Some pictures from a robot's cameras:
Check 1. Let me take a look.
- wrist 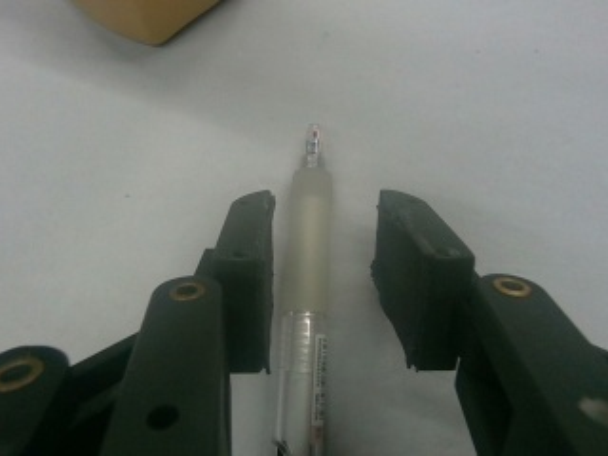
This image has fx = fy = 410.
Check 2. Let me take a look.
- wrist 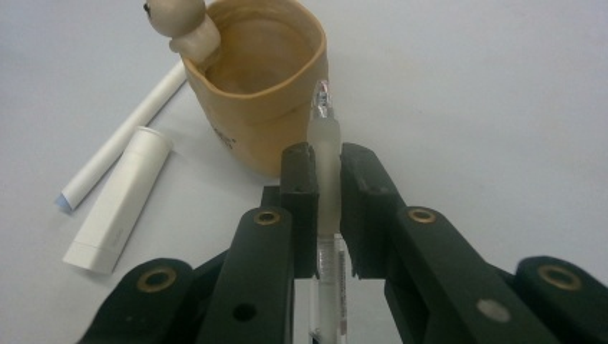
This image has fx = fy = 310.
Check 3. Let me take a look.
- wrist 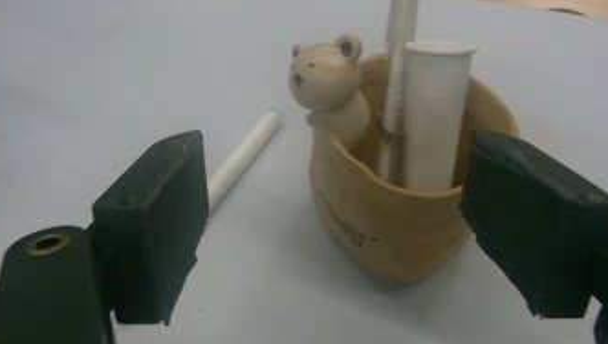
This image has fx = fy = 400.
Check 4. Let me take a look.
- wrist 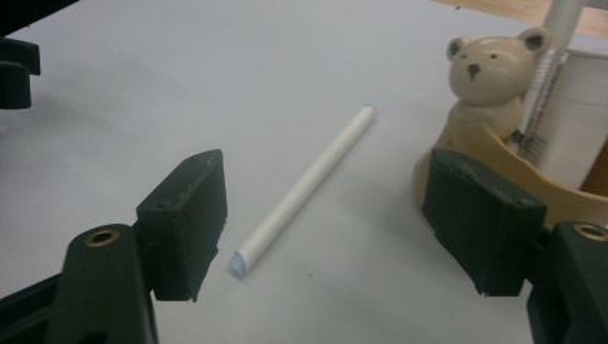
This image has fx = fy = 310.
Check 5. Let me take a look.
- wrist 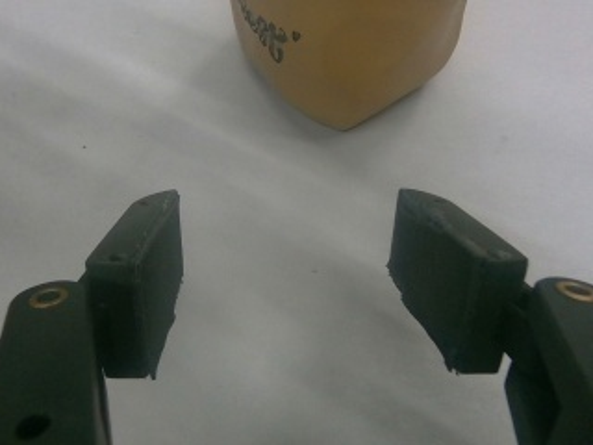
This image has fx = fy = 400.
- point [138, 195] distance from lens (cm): 14
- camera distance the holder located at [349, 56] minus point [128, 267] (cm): 5
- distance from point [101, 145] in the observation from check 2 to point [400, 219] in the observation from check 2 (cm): 23
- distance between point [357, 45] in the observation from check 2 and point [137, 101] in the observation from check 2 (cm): 18
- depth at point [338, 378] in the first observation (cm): 10
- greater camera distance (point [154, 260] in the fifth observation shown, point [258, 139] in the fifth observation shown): point [258, 139] in the fifth observation shown
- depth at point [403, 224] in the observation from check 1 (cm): 8
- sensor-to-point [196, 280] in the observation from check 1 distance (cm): 7
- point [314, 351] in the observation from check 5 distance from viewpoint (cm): 12
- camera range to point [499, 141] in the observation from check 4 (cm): 11
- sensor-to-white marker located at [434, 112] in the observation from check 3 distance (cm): 15
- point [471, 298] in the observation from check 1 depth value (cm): 7
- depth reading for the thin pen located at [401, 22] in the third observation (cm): 16
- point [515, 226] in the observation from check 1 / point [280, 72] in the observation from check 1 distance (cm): 9
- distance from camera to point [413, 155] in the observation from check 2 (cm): 20
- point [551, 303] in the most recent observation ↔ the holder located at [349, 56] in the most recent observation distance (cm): 8
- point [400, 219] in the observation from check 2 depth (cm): 7
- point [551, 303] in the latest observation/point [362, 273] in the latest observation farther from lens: point [362, 273] in the latest observation
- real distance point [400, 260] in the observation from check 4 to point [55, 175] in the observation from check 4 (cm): 24
